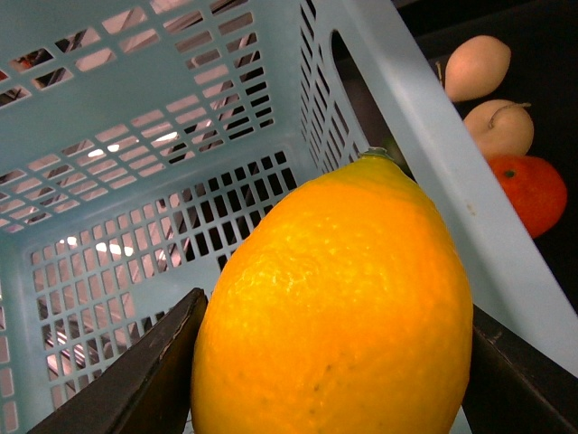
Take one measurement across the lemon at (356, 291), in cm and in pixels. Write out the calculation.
Real span ≈ 5.5 cm
Opposite edges: (213, 291), (470, 291)
Span in pixels = 470 - 213 = 257 px
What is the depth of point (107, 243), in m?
0.336
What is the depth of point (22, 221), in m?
0.322
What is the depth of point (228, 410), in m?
0.065
